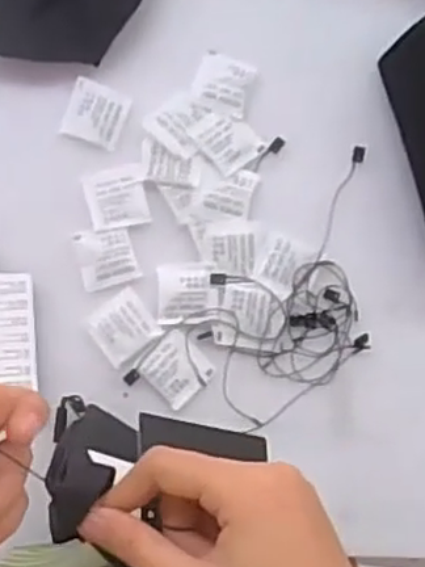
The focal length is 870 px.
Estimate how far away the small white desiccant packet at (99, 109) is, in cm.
58.6
